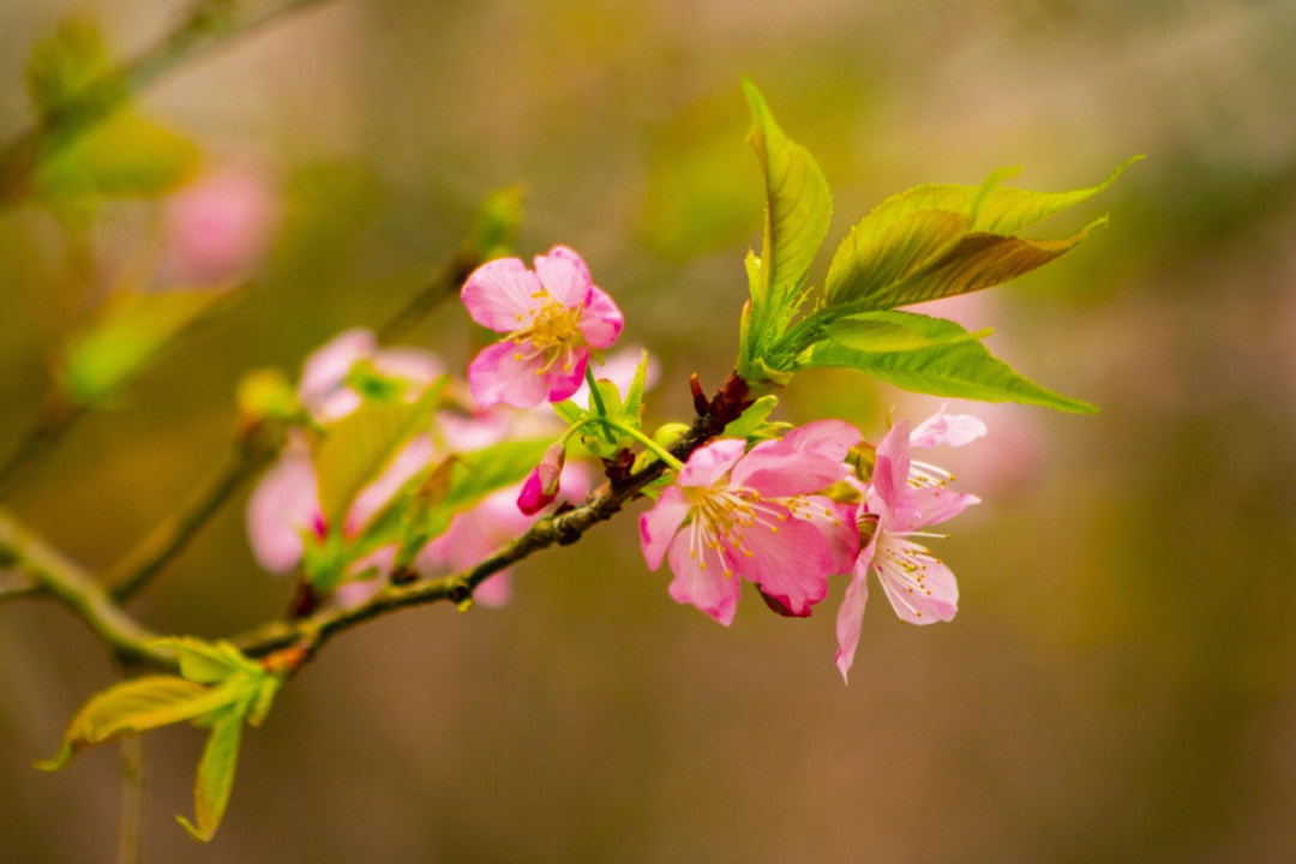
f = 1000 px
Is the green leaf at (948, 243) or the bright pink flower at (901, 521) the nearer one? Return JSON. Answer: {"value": "green leaf"}
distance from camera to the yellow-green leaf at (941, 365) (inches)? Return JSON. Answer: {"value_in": 6.7}
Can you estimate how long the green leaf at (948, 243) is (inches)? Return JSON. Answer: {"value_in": 2.2}
